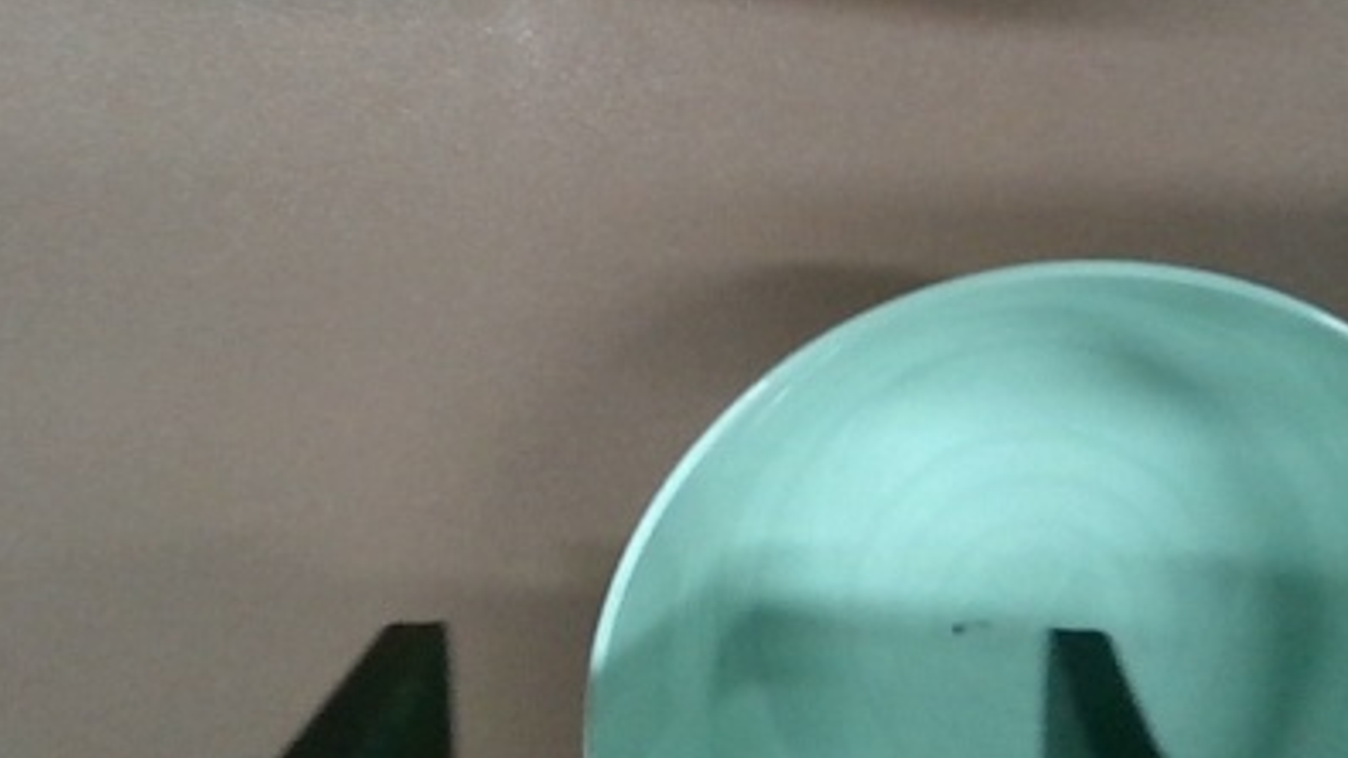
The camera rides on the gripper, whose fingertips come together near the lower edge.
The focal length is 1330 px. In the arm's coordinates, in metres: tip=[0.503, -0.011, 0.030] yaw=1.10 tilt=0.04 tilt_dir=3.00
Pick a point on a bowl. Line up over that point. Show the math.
Bowl: at (902, 715)
Spot straight below the gripper: (761, 635)
Gap right in the picture ≈ 0.022 m
Gap up in the picture ≈ -0.014 m
Picture right, in the arm's axes = (cos(yaw), sin(yaw)) = (cos(1.10), sin(1.10)) = (0.454, 0.891)
Picture up, in the arm's axes = (-sin(yaw), cos(yaw)) = (-0.891, 0.454)
Move = gap right × picture right + gap up × picture up = 0.022 × (0.454, 0.891) + (-0.014) × (-0.891, 0.454) = (0.022, 0.013) m
Goal = tip + move = (0.503, -0.011) + (0.022, 0.013) = (0.525, 0.002) m
Length of the move = √(0.022² + 0.013²) = 0.026 m
Lined up to begin with (within 0.02 m)? 0.026 ≥ 0.02, so no
